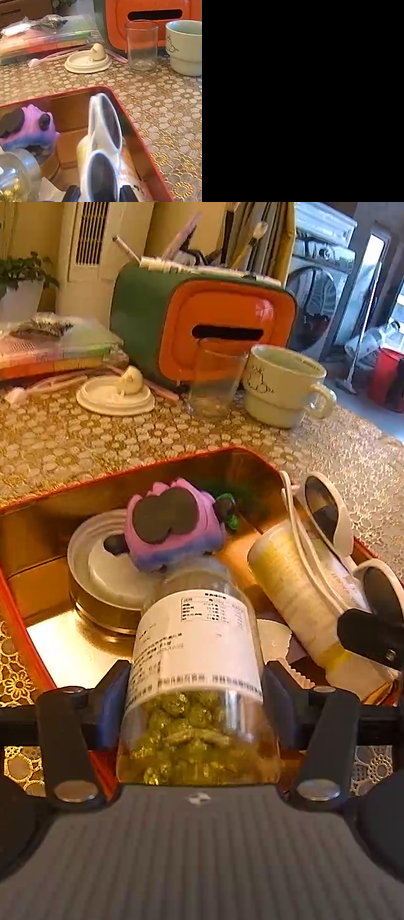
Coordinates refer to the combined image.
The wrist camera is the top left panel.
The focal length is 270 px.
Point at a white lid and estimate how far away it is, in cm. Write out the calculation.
Location: (88, 61)
Opposite edges: (67, 70), (107, 53)
Span in the image = √((107 − 67)² + (70 − 53)²) = 43 px
True span ≈ 7.9 cm
Distance from the camera = focal length × true span ÷ span in the image = 270 × 7.9 ÷ 43 = 49.6 cm
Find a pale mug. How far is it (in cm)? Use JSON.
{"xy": [193, 48], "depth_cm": 37.4}
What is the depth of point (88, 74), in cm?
44.6
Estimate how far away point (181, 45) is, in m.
0.381
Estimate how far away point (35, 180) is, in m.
0.202
